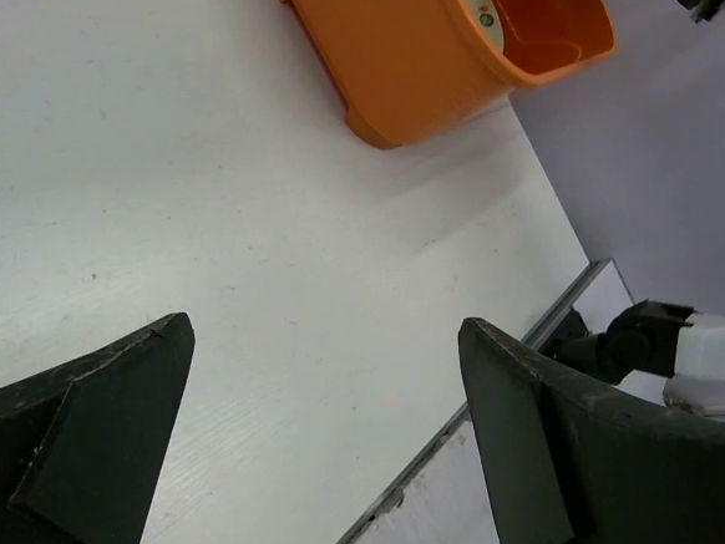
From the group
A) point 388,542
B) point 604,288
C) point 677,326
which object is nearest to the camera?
point 388,542

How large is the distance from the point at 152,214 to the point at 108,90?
0.096 metres

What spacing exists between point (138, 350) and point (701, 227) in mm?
827

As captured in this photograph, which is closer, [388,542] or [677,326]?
[388,542]

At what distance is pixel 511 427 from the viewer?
105 millimetres

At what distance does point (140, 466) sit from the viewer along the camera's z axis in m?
0.112

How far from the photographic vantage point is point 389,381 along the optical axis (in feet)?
1.416

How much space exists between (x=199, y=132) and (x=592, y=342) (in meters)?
0.472

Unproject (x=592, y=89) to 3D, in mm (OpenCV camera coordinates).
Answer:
(343, -274, 741)

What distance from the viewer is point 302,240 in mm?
413

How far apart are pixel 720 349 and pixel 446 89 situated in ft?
1.172

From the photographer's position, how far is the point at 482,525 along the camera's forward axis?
0.453 meters

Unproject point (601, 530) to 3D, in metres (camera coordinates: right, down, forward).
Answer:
(0.034, 0.037, 0.071)

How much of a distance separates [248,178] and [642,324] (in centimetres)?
42.4

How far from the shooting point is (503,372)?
4.30 inches

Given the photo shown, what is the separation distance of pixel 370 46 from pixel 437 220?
7.71 inches

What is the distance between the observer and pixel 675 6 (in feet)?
2.126

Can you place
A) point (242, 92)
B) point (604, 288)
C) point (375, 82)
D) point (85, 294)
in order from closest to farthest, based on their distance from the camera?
point (85, 294) → point (242, 92) → point (375, 82) → point (604, 288)

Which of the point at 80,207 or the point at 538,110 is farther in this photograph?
the point at 538,110

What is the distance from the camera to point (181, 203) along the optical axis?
35.0cm

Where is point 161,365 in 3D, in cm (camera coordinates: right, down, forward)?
(-5.2, 2.4, 12.4)

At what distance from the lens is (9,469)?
6.8cm
